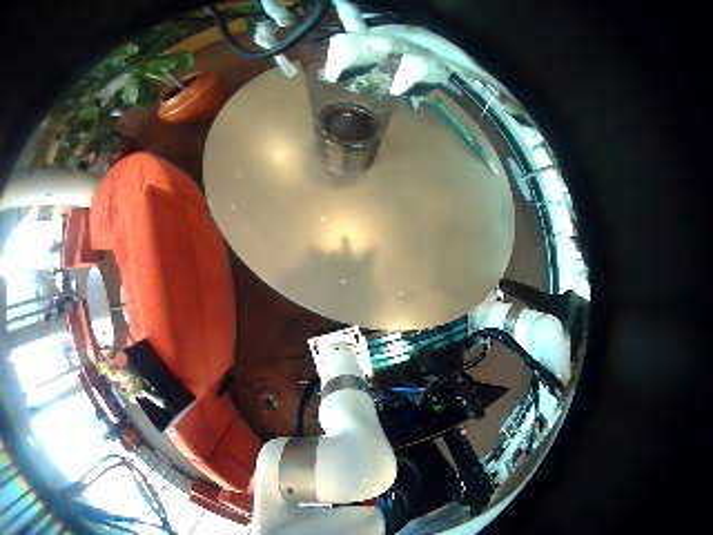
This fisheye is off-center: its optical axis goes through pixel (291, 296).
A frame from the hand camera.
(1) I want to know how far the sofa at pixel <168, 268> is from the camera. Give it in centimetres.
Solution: Around 61.0 centimetres.
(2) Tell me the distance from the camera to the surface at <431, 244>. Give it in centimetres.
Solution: Around 25.9 centimetres.
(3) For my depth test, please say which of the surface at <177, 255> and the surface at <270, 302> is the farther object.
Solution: The surface at <270, 302>, by depth.
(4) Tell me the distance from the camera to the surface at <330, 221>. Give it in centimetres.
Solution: The camera is 29.3 centimetres from the surface at <330, 221>.
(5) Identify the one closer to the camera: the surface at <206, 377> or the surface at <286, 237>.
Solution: That would be the surface at <286, 237>.
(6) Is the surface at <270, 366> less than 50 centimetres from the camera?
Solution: No
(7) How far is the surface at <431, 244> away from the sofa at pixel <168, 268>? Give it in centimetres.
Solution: Just about 87.8 centimetres.
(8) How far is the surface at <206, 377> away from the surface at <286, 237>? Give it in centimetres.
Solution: They're about 87.3 centimetres apart.
